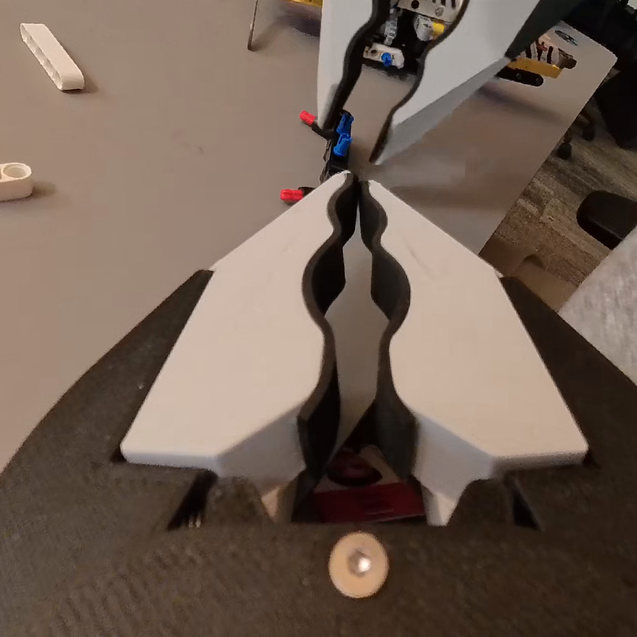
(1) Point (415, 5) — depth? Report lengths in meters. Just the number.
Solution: 0.263
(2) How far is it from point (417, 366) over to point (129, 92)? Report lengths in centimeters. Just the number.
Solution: 18.0
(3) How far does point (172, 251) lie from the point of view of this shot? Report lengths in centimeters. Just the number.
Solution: 15.9
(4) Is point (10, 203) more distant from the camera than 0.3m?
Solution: no
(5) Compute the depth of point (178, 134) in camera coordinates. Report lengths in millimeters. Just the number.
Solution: 191
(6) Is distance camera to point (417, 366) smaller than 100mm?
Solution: yes
